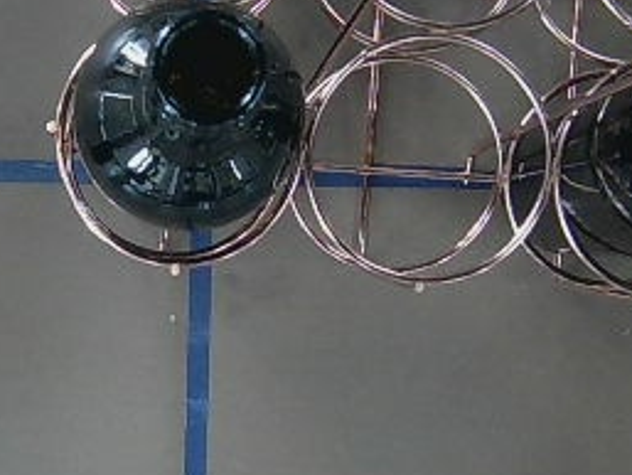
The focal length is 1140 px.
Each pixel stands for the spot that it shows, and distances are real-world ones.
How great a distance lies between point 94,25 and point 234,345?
155 millimetres

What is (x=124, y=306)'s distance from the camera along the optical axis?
1.649 feet

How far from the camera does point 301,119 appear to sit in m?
0.36

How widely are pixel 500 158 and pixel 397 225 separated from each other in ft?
0.23

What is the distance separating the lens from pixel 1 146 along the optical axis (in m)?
0.49

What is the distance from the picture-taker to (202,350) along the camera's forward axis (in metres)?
0.51

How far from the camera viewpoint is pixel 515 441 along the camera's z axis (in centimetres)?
53.0

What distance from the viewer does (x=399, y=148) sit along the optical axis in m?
0.52

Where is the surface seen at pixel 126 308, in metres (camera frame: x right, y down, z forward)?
(-0.085, 0.032, 0.503)

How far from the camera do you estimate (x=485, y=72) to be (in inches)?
20.52

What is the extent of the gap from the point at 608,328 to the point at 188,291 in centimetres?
19.1

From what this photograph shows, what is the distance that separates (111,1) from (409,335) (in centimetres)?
19.8

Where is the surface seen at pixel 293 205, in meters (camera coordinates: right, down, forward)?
(-0.009, -0.013, 0.468)

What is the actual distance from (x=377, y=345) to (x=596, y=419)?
106 millimetres

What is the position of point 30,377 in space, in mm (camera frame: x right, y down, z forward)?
(-128, 63, 498)

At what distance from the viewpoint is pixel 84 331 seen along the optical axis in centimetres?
50.1

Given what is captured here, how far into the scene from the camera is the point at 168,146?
1.068ft
